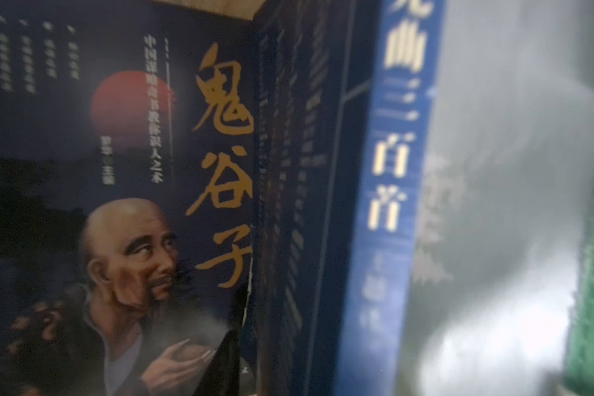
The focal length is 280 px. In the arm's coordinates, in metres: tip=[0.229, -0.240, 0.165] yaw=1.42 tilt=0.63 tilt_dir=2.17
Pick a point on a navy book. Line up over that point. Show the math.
Navy book: at (195, 153)
Going straight down, the gripper lands at: (220, 273)
Gap right in the picture ~ -0.013 m
Gap up in the picture ~ 0.063 m
Picture right, in the arm's axes = (cos(yaw), sin(yaw)) = (cos(1.42), sin(1.42)) = (0.150, 0.989)
Picture up, in the arm's axes = (-sin(yaw), cos(yaw)) = (-0.989, 0.150)
Move = gap right * picture right + gap up * picture up = -0.013 * (0.150, 0.989) + 0.063 * (-0.989, 0.150) = (-0.064, -0.003) m
Target = tip + move = (0.229, -0.240) + (-0.064, -0.003) = (0.165, -0.243) m
Distance to move = sqrt((-0.064)**2 + (-0.003)**2) = 0.064 m
Lined up before the move (within 0.02 m)? 0.064 >= 0.02, so no
